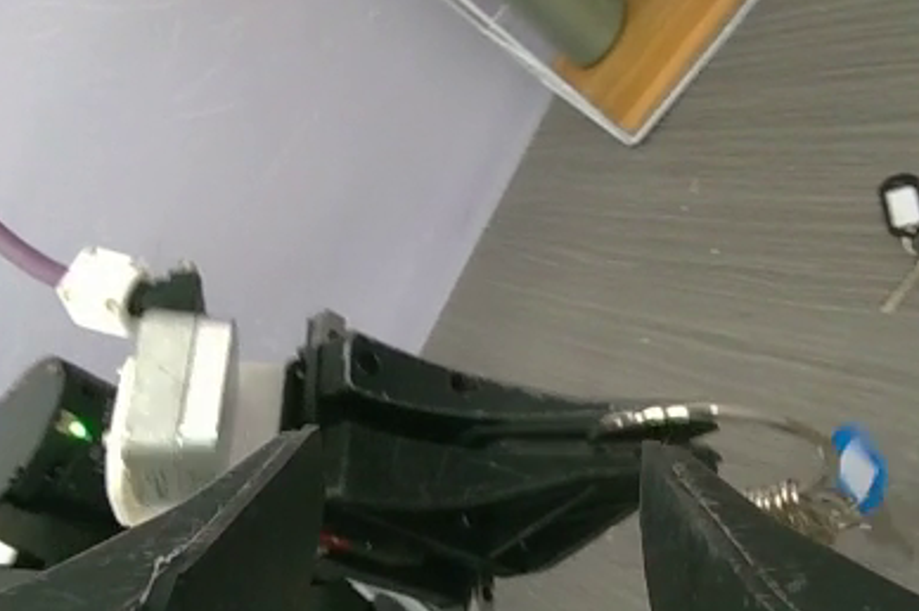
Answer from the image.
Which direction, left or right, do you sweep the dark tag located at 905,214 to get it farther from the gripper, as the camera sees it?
right

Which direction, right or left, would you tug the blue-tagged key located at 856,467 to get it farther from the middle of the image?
right

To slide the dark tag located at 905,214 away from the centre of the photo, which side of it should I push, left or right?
left

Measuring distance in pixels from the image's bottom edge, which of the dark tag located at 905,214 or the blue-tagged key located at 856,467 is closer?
the blue-tagged key

